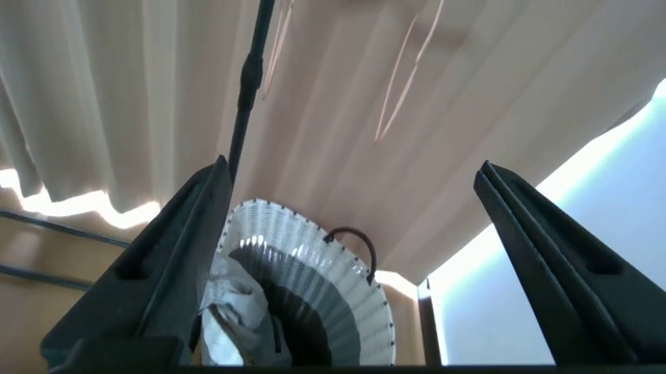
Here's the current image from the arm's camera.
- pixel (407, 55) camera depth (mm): 748
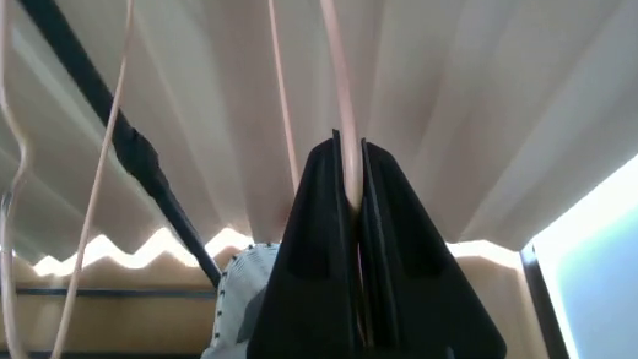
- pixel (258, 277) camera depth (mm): 757
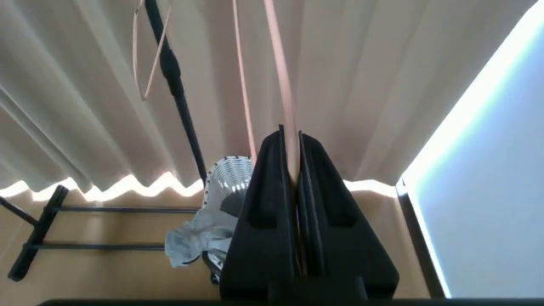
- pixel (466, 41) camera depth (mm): 742
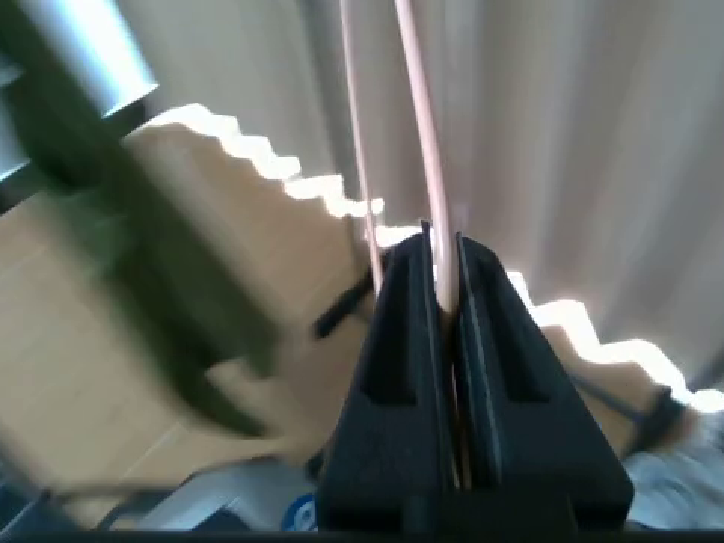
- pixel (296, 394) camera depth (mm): 1127
